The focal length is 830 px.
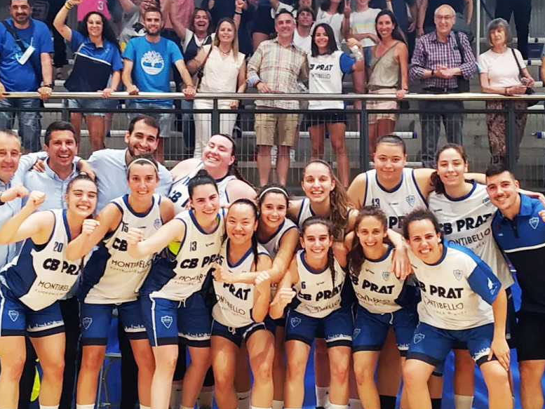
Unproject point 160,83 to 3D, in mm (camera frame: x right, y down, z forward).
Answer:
(-1082, -1177, 7993)

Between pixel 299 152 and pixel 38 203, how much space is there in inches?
144

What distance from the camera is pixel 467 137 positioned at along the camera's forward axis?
836 cm

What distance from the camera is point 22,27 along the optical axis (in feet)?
26.3

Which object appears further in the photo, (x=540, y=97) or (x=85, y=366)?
(x=540, y=97)

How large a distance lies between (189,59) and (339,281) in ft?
13.5

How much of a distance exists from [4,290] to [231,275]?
141 centimetres

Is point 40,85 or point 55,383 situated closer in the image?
point 55,383

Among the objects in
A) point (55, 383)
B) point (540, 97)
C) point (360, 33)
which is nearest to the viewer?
point (55, 383)

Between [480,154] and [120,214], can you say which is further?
[480,154]

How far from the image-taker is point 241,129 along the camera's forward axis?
7999 mm

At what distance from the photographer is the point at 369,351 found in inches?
212

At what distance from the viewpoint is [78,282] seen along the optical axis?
18.0 ft

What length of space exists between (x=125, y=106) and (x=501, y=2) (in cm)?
517

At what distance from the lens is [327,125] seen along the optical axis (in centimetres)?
788

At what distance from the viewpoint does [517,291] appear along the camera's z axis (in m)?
6.63

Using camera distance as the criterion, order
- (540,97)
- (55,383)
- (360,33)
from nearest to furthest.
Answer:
(55,383) → (540,97) → (360,33)

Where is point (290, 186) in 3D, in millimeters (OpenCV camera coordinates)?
(169, -176, 7928)

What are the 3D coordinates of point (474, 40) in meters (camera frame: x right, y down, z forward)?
(2.81, -2.29, 11.46)

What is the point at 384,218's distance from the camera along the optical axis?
17.3 ft

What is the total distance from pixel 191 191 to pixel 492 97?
3.48 metres

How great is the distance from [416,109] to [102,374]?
3803 millimetres

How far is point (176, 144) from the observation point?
818cm
